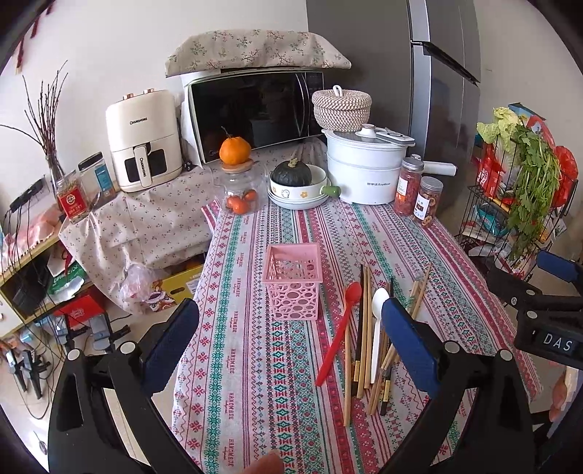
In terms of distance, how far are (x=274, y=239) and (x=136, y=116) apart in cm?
52.0

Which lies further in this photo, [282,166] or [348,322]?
[282,166]

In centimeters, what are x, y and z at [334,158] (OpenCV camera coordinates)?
(11.2, -20.6, 55.0)

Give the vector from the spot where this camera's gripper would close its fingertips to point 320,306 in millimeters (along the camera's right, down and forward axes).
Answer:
(49, 78, 227)

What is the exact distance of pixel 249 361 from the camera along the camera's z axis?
11.25 inches

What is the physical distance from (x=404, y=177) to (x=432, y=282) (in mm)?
264

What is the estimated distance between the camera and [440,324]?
11.58 inches

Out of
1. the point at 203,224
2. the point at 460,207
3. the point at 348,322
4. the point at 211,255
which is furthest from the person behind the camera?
the point at 460,207

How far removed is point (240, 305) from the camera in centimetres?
36.7

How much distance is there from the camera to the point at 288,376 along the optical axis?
26.6 cm

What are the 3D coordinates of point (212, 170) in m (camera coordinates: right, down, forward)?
(-0.248, -0.211, 0.652)

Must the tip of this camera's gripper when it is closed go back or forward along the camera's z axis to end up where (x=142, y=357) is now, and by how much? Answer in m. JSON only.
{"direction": "back", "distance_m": 0.071}

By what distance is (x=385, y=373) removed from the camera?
24.5cm

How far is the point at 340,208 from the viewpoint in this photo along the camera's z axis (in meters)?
0.58

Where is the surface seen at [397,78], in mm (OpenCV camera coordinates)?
(363, -545, 558)

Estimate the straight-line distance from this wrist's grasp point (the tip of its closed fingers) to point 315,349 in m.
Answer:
0.21

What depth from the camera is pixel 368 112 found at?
522 millimetres

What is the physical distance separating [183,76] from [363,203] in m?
0.67

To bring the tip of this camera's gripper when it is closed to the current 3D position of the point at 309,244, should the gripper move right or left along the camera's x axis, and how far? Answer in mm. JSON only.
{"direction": "right", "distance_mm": 26}

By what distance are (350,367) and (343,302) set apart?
118 millimetres

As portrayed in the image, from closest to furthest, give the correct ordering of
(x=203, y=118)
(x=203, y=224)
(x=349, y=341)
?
1. (x=349, y=341)
2. (x=203, y=118)
3. (x=203, y=224)

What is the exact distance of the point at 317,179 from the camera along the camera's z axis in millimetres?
584

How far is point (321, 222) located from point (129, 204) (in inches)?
22.09

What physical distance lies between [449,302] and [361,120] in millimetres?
488

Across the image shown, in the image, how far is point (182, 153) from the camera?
63.5 centimetres

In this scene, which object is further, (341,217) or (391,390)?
(341,217)
